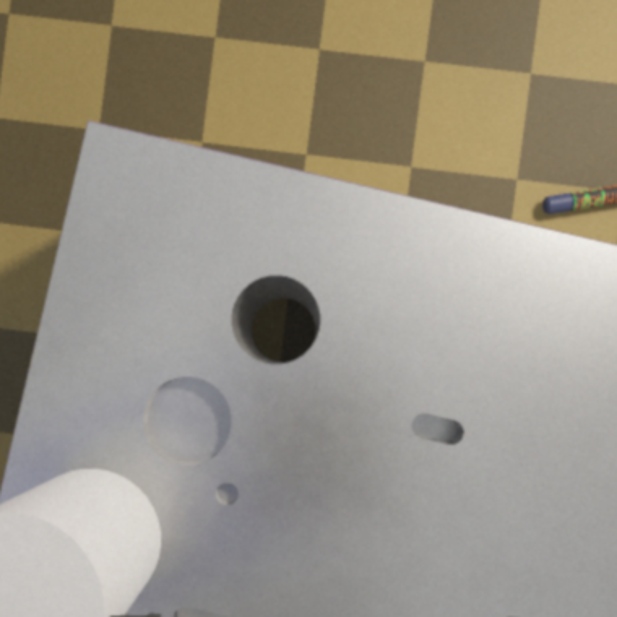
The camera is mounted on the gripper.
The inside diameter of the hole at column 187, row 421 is 1.1in.
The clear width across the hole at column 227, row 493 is 0.3in.
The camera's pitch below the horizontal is 86°.
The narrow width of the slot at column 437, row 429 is 0.3in.
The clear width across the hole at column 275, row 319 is 1.1in.
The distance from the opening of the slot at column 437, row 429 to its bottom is 0.4in.
